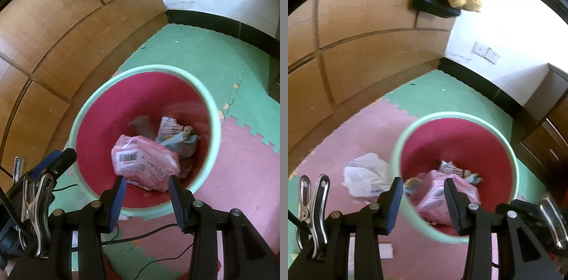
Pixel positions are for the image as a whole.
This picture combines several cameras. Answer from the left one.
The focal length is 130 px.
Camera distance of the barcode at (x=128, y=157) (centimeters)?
The barcode at (x=128, y=157) sits about 24.7cm away.
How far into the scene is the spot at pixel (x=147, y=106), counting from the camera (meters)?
Its depth is about 0.309m.
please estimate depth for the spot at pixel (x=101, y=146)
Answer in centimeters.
29.2cm.
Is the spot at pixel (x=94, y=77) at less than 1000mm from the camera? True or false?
true
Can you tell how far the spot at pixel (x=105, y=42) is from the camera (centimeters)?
44.7cm.
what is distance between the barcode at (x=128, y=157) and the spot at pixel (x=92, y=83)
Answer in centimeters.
48.1cm
